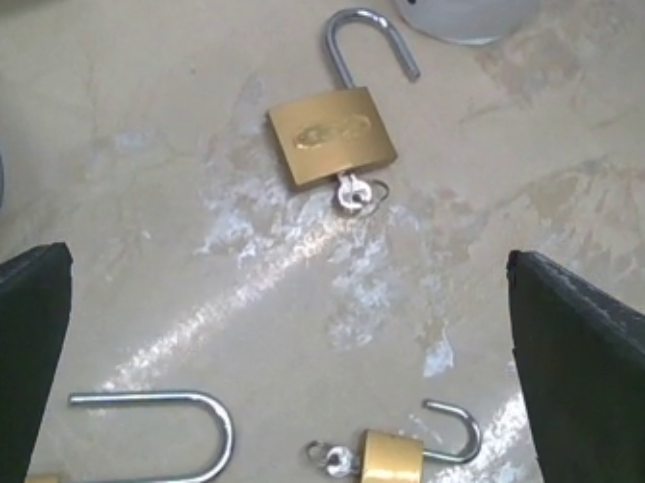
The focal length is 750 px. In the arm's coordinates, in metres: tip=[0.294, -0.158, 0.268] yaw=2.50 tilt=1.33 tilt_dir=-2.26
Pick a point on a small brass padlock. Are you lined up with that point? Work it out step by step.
Small brass padlock: pixel (330, 133)
Going straight down, the gripper lands at: (200, 430)
Error right in the image ≈ 0.063 m
Error up in the image ≈ 0.163 m
Image right, in the arm's axes = (cos(yaw), sin(yaw)) = (cos(2.50), sin(2.50)) = (-0.801, 0.598)
Image up, in the arm's axes = (-sin(yaw), cos(yaw)) = (-0.598, -0.801)
Move = error right · image right + error up · image up = 0.063 · (-0.801, 0.598) + 0.163 · (-0.598, -0.801) = (-0.148, -0.093) m
Goal = tip + move = (0.294, -0.158) + (-0.148, -0.093) = (0.146, -0.251) m
Length of the move = √((-0.148)² + (-0.093)²) = 0.175 m
Lined up (within 0.02 m)? 0.175 ≥ 0.02, so no
